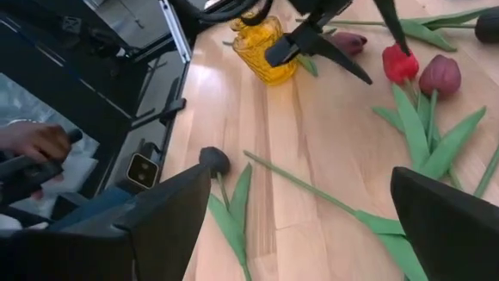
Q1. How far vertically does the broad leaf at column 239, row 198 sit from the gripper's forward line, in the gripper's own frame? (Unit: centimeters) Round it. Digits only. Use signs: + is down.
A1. +13

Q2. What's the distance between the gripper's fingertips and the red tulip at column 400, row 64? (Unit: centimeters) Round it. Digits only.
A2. 22

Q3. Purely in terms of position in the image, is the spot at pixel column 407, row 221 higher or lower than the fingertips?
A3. lower

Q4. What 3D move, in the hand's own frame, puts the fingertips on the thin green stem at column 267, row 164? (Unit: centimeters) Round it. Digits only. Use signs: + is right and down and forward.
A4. (-2, +10, +19)

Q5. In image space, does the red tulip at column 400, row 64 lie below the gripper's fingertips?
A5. no

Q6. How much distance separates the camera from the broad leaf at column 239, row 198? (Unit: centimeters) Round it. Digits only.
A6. 31

